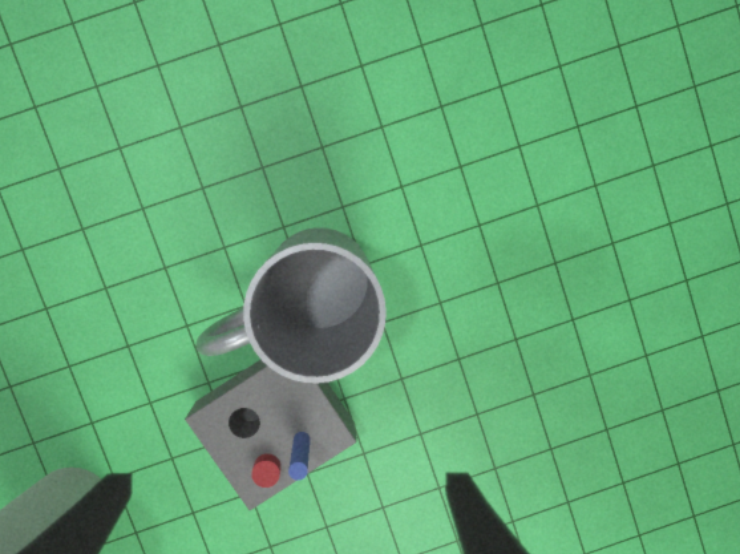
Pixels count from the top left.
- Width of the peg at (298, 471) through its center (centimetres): 1.0
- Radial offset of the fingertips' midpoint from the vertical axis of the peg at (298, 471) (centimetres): 8.4
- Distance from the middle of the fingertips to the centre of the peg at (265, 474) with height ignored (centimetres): 10.4
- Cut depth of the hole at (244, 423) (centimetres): 2.7
